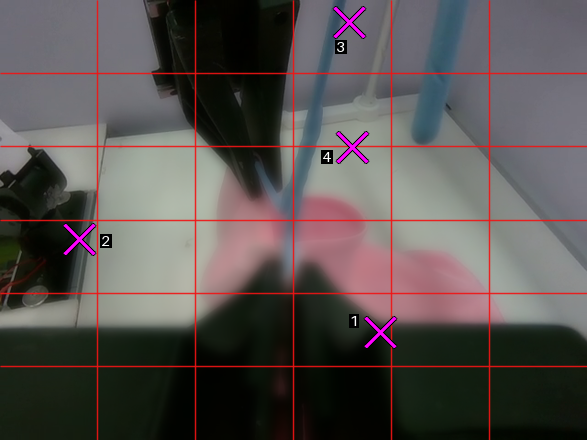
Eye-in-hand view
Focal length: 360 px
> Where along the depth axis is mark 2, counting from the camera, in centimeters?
Estimated at 52.0 cm.
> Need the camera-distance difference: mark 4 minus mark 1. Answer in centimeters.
66.0 cm.
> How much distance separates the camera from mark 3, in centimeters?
I'd estimate 66.9 cm.
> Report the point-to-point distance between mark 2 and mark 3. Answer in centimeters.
About 59.5 cm apart.
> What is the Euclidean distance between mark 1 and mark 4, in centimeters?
It's about 68.5 cm.
